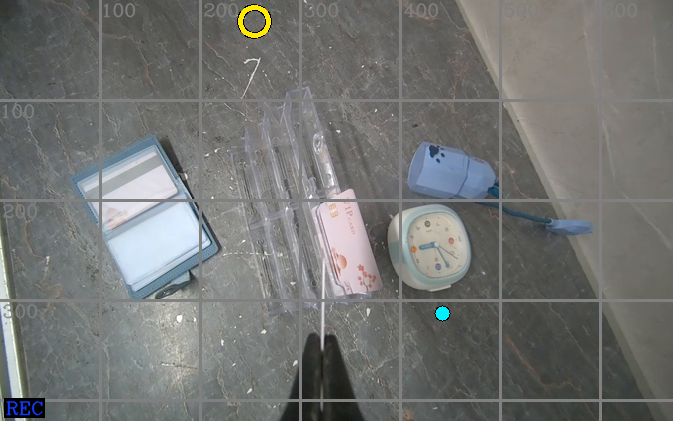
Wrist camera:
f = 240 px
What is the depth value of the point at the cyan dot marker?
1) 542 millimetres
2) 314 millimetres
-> 2)
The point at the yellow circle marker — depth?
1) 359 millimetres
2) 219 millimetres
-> 1)
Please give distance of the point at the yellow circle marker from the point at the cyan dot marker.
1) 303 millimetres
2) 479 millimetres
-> 2)
